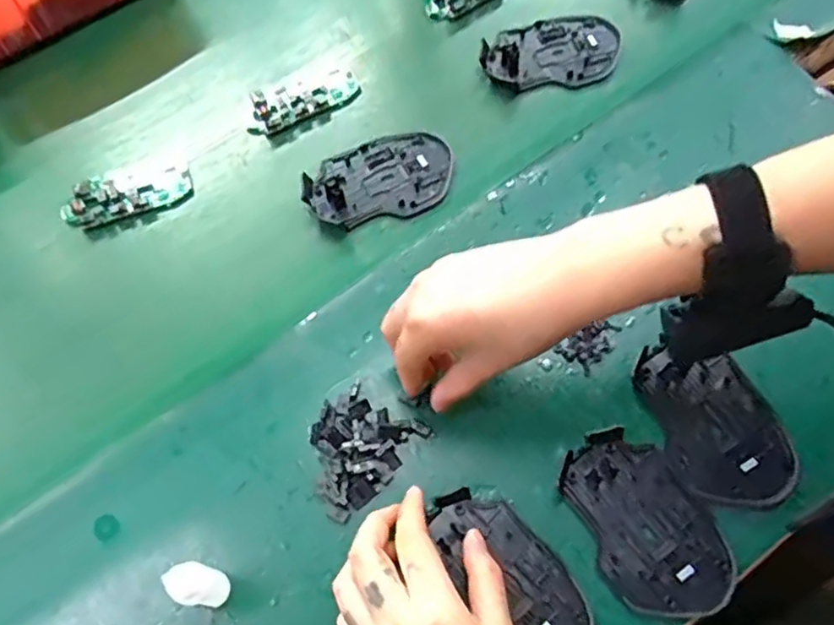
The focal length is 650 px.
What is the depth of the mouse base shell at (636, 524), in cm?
38.8
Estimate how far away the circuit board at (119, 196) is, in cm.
50.3
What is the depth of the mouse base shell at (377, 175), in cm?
49.8
